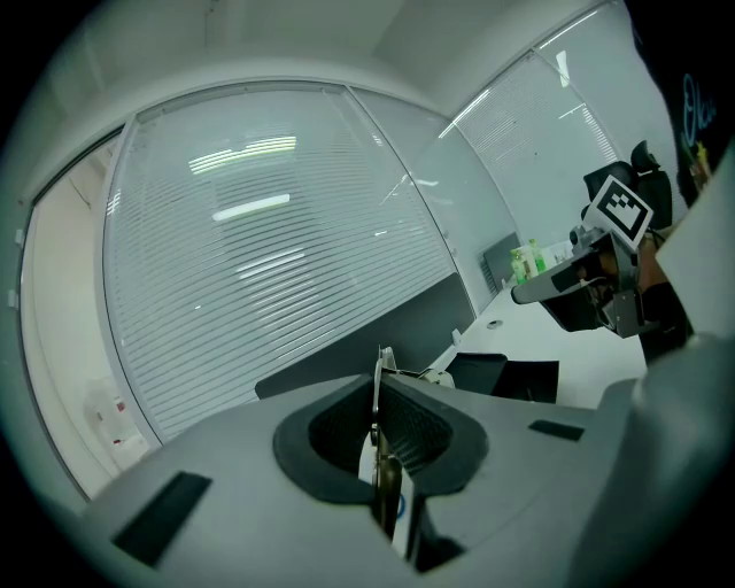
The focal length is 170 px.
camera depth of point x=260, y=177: 44.9 cm.
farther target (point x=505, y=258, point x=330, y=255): Point x=505, y=258.
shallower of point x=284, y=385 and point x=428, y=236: Point x=284, y=385.
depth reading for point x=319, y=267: 48.7 cm.
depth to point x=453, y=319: 63.4 cm.
